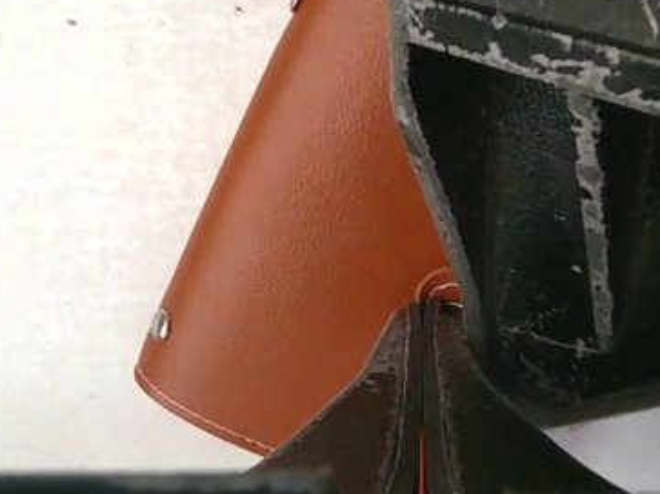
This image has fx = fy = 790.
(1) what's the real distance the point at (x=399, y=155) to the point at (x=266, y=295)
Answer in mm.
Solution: It comes to 38 mm.
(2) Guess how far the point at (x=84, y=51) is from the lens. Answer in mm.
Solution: 161 mm.
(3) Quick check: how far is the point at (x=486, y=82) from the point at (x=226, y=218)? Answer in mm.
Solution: Roughly 76 mm in a straight line.
